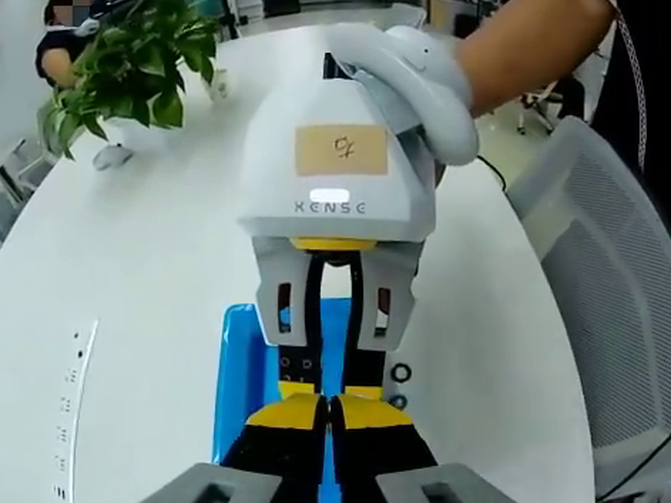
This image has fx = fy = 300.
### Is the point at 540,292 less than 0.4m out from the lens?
Yes.

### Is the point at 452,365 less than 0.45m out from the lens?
Yes.

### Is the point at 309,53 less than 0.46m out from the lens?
No.

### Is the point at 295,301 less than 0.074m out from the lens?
No.

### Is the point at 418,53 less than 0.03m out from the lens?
No.

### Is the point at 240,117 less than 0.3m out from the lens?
No.

